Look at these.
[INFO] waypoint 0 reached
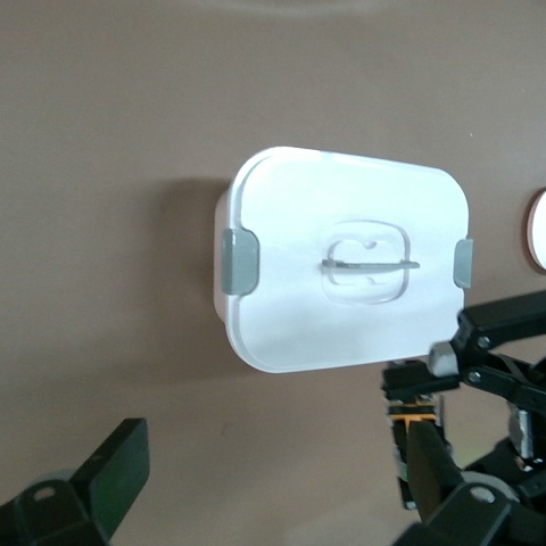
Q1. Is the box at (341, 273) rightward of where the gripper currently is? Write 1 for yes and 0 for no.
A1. 1

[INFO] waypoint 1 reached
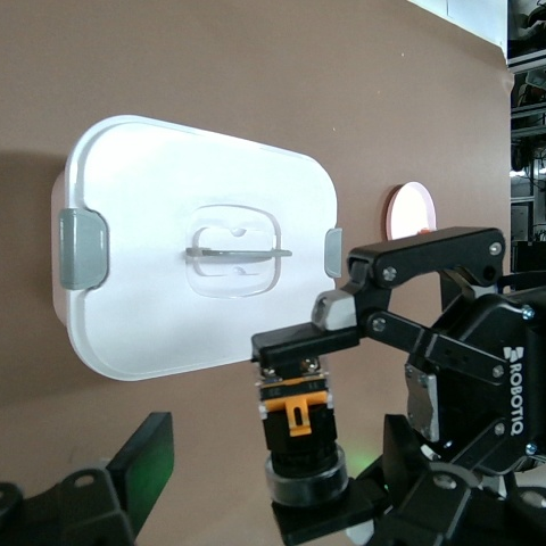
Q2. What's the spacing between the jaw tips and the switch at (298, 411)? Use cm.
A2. About 1.7 centimetres.

